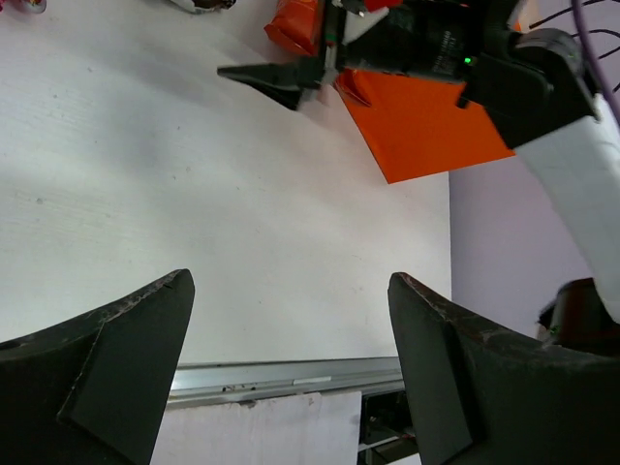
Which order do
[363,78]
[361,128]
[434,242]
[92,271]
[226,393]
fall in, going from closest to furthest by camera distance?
[92,271], [226,393], [363,78], [361,128], [434,242]

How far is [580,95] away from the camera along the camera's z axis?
24.8 cm

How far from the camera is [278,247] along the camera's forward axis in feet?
1.617

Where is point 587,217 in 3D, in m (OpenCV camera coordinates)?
(0.222, -0.015, 0.293)

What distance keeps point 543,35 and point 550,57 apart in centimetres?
3.1

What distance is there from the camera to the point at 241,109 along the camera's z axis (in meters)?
0.474

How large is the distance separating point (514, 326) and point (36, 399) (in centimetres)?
88.6

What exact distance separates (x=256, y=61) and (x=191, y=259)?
0.278m

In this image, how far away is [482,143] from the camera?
0.557m

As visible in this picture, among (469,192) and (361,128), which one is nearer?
(361,128)

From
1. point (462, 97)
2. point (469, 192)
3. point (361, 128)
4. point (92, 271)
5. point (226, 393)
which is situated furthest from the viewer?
point (469, 192)

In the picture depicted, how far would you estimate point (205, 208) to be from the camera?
0.424 m

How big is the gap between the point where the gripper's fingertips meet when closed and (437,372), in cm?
6.9

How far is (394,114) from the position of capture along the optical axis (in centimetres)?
59.8

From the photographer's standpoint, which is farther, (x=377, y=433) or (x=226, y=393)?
(x=377, y=433)

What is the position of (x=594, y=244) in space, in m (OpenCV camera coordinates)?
(0.233, 0.007, 0.301)

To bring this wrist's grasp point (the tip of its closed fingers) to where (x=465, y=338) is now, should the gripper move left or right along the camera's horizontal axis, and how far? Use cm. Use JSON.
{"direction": "right", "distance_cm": 4.0}

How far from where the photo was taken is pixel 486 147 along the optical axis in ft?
1.834

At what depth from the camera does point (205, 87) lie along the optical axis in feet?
1.444

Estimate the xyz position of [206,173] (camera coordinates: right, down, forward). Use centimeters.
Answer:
(-10.8, -7.0, 42.9)

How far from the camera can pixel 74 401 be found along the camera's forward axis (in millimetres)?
75

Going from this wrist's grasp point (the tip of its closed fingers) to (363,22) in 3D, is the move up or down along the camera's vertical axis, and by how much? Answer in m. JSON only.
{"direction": "up", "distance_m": 0.163}

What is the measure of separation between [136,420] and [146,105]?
14.09 inches

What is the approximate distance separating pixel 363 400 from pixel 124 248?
0.417 meters

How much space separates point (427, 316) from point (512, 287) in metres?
0.824

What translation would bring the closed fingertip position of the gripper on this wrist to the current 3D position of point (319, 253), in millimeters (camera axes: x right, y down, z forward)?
(29, 8, 398)

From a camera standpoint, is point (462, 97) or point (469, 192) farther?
point (469, 192)
